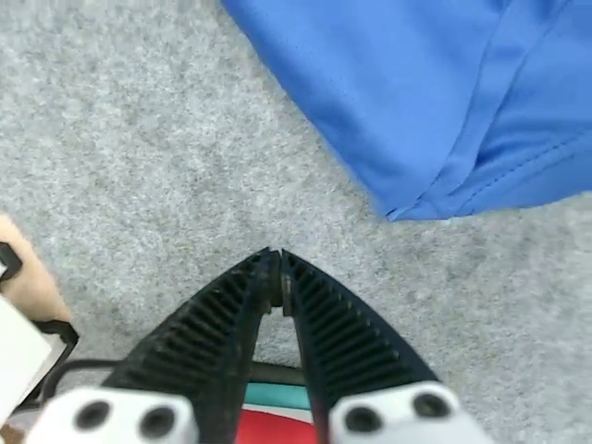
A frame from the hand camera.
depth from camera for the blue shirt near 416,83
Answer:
15.8 cm
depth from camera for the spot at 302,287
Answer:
11.7 cm
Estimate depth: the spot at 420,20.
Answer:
15.0 cm
